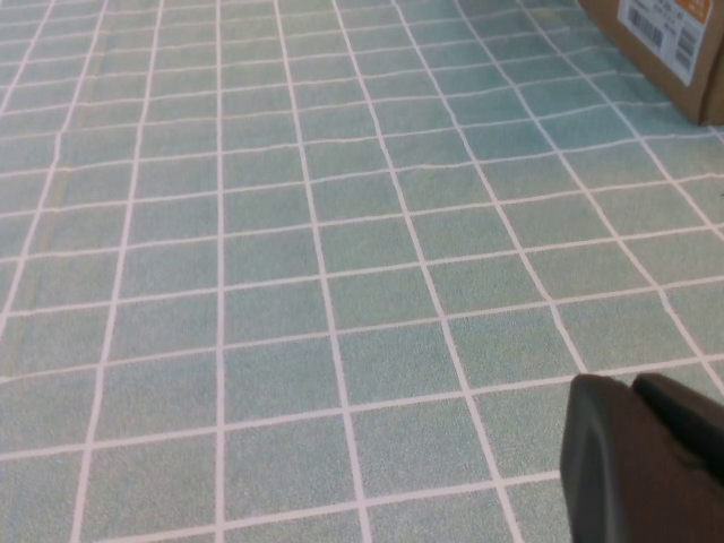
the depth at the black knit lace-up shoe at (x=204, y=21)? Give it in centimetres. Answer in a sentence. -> I can't answer that: there isn't a black knit lace-up shoe in the photo.
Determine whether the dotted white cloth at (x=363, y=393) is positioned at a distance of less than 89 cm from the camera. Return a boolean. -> I don't see the dotted white cloth anywhere in the frame.
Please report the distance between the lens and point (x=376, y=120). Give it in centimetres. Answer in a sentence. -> It's roughly 42.2 cm from the lens.
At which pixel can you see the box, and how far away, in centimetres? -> (x=666, y=45), 40.9 cm
